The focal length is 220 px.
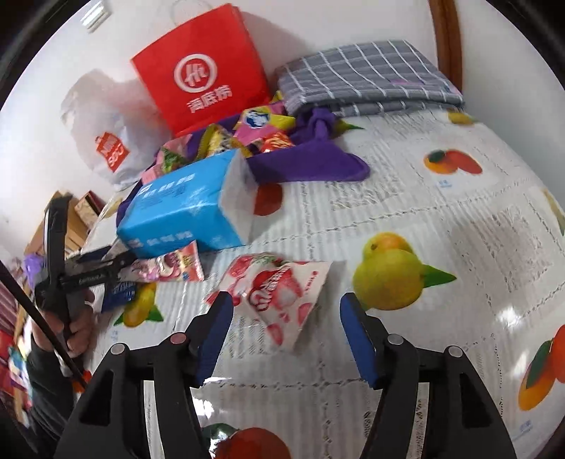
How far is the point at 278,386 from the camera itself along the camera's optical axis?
0.113 m

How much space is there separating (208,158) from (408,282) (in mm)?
213

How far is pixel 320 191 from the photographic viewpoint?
21.0 cm

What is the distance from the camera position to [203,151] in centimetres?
22.5

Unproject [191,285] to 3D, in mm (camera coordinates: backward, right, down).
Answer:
(-186, -89, 42)

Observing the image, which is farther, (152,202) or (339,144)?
(339,144)

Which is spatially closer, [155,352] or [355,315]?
[155,352]

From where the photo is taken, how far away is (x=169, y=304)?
7.05 inches

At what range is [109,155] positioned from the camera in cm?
36.1

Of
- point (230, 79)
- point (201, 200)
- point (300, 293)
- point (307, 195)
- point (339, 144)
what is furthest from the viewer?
point (230, 79)

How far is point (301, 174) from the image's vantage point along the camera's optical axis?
22.4 centimetres

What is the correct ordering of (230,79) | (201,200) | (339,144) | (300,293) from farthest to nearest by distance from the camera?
(230,79), (339,144), (201,200), (300,293)

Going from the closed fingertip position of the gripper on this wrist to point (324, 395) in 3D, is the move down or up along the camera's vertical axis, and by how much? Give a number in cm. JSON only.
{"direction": "down", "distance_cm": 5.5}

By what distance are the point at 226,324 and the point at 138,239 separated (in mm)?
167

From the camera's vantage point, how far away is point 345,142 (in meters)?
0.254

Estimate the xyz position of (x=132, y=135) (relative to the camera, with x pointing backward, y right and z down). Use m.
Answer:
(-0.344, -0.335, -0.228)

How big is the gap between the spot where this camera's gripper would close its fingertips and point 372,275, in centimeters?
6.1

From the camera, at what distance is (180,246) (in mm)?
200

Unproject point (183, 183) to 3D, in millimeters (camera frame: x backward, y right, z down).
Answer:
(-186, -99, -54)

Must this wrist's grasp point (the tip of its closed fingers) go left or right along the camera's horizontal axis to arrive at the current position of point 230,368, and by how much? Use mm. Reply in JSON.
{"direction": "left", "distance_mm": 40}

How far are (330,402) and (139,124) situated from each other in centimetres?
54.8

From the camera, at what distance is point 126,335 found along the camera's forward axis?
0.543 ft

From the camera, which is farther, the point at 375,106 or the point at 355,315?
the point at 375,106

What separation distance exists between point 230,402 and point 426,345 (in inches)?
5.16

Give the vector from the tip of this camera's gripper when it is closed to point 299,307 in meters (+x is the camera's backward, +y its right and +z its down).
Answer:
(-0.005, 0.007, 0.006)

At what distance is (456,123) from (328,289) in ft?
1.104

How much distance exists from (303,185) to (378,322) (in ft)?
0.553
